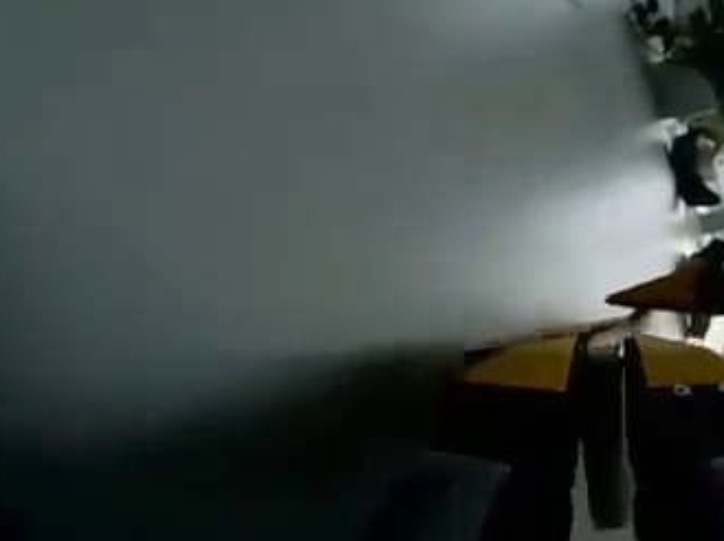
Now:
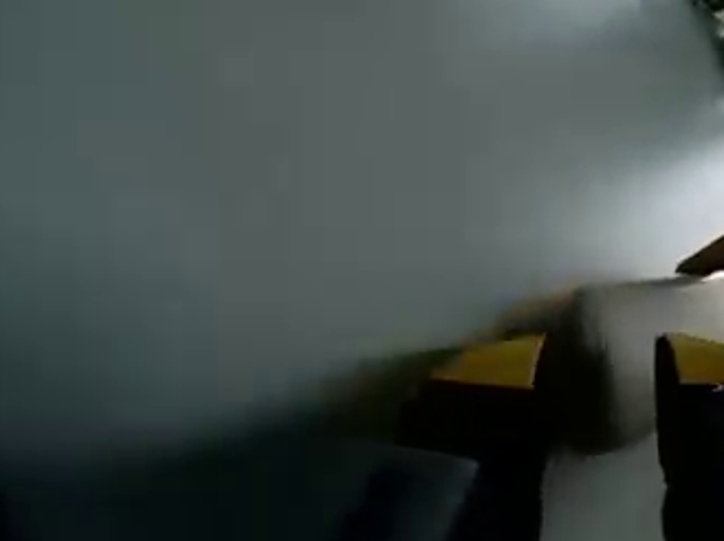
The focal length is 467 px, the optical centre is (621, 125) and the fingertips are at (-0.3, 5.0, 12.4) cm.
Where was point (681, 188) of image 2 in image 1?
[596, 212]
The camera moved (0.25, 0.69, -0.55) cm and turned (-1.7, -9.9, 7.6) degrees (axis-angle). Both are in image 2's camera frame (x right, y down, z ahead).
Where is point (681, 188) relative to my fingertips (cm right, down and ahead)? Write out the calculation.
Same point in image 1: (596, 212)
Lens distortion: small
Without the rotation = (596, 212) rotated by (1.7, 9.9, -7.6) degrees = (688, 196)
Shift in y = 196 - 188 = 8 px, too small to triangulate
Estimated depth ~ 37.2 cm
Right of the camera = (x - centre x) * depth / focal length = (681 - 621) * 37.2 / 467 = 4.8 cm
Down from the camera = (y - centre y) * depth / focal length = (188 - 125) * 37.2 / 467 = 5.0 cm
Offset = (right, down, depth) - fingertips = (4.8, 5.0, 37.2) - (-0.3, 5.0, 12.4) = (5.1, 0.0, 24.8) cm
Between the fingers? no
